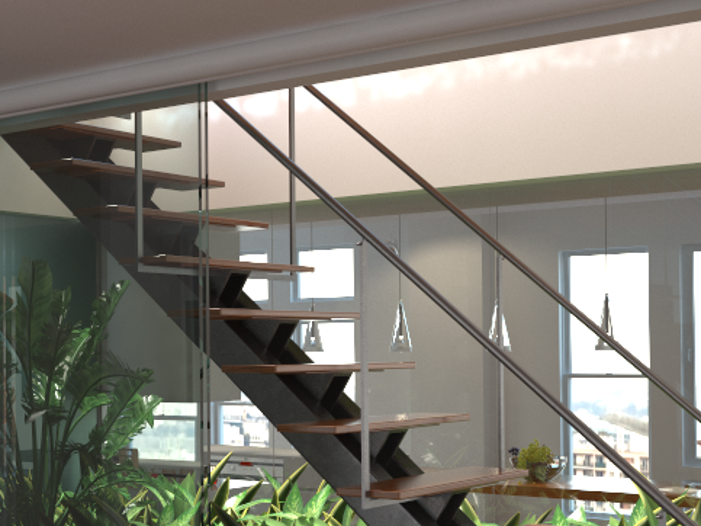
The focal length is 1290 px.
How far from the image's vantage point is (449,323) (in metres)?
5.85

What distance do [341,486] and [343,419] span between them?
0.68 feet

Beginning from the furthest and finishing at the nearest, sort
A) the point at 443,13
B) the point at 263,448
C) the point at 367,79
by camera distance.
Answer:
the point at 263,448
the point at 367,79
the point at 443,13

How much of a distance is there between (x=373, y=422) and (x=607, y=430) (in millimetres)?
1995

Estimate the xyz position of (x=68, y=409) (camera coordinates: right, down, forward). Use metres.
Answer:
(-0.83, 0.43, 3.71)

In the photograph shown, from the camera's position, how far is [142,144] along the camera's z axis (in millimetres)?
3594

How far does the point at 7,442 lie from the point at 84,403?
1.17 feet

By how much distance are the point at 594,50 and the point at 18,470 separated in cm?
294

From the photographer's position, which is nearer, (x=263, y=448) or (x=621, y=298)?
(x=621, y=298)

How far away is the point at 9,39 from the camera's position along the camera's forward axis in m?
3.21

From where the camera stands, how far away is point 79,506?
3668mm

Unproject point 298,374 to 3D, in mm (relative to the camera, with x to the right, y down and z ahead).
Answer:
(-162, 344, 3972)

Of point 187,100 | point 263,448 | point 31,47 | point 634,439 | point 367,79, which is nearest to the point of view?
point 31,47

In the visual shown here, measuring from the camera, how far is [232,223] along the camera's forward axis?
175 inches

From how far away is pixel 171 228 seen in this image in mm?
3522

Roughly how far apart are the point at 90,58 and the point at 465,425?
115 inches

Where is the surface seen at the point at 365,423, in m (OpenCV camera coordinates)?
(0.04, 0.43, 3.42)

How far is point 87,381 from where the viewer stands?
12.0 feet

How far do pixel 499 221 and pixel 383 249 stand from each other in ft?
7.88

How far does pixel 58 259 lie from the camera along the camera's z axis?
3.76m

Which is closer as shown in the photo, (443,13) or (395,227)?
(443,13)

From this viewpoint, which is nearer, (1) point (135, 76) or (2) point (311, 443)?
(1) point (135, 76)

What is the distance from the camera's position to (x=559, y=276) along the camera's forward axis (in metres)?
5.58
